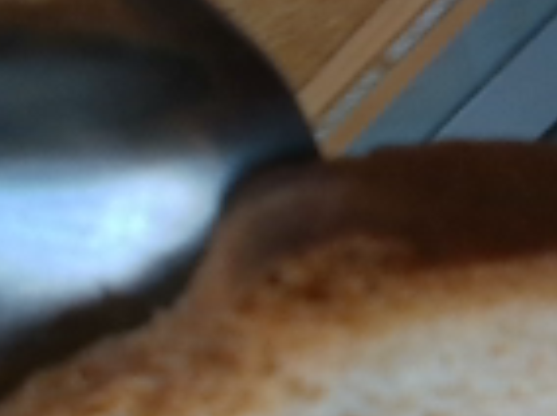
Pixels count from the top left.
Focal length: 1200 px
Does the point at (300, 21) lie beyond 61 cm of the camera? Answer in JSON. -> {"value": false}
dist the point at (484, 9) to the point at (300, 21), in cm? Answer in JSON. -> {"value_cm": 7.3}
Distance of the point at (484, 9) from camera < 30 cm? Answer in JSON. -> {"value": true}
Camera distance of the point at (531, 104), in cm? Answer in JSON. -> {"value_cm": 20.0}
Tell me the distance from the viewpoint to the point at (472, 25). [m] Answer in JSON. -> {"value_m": 0.200}
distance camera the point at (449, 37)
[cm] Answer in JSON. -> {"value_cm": 20.1}
